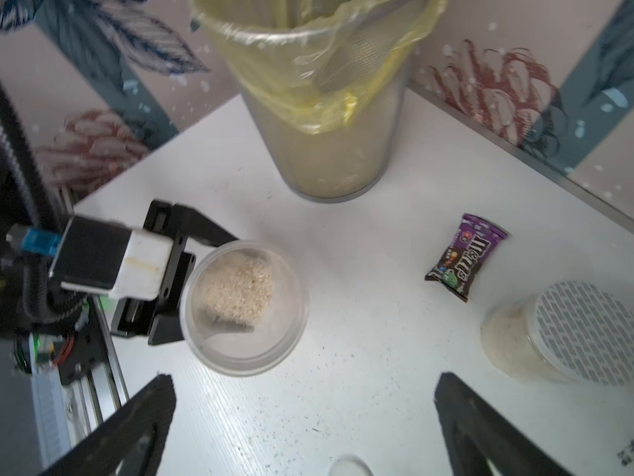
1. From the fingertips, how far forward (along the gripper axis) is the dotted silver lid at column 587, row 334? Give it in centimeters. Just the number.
11.2
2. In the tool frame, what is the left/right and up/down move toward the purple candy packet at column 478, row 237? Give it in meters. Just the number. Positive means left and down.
(-0.248, 0.088)
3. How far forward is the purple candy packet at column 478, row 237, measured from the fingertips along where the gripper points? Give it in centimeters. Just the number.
28.5
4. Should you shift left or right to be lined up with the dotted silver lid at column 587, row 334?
right
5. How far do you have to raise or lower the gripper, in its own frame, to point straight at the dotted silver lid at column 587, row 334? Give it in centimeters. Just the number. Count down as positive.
8.9
